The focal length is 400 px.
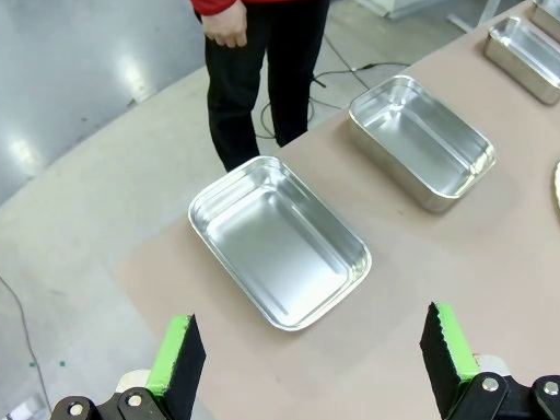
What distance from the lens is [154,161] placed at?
160.2 centimetres

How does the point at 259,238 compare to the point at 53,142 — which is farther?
the point at 53,142

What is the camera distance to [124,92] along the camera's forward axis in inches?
70.75

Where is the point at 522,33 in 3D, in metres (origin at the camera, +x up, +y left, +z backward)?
(0.353, -0.480, -0.632)

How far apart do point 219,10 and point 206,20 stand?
0.04 m

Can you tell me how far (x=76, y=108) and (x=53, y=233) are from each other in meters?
0.68

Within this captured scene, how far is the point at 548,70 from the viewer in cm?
62.5

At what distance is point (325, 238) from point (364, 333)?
118mm

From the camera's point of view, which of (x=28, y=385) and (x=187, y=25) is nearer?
(x=28, y=385)

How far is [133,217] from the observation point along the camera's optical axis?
1483 millimetres

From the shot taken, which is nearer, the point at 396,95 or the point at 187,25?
the point at 396,95

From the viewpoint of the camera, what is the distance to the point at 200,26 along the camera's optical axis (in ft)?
6.63

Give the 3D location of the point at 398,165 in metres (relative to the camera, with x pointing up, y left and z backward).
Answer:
(0.054, -0.143, -0.464)

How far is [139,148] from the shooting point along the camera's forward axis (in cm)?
163.7

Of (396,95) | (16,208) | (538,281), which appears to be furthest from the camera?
(16,208)

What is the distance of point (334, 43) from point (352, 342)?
6.037 feet

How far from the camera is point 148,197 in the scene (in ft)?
5.00

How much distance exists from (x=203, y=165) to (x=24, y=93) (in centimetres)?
122.8

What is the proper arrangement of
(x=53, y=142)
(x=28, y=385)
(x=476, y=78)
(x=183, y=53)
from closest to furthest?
(x=476, y=78), (x=28, y=385), (x=53, y=142), (x=183, y=53)

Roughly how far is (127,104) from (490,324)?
1780mm

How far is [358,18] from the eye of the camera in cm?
204.7

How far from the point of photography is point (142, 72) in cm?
185.5

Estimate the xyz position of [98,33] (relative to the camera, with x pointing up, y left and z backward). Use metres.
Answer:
(1.049, 1.073, -2.030)
